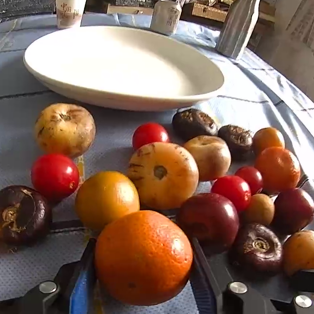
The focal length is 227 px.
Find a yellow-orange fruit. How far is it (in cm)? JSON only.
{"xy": [107, 199], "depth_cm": 11.9}
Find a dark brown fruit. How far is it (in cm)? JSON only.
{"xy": [19, 215], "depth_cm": 11.4}
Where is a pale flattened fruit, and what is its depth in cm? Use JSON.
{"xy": [163, 175], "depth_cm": 14.1}
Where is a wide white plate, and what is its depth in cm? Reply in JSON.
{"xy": [123, 68], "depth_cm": 27.4}
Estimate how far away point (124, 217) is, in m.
0.102
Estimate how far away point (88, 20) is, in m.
0.440
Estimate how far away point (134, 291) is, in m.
0.090
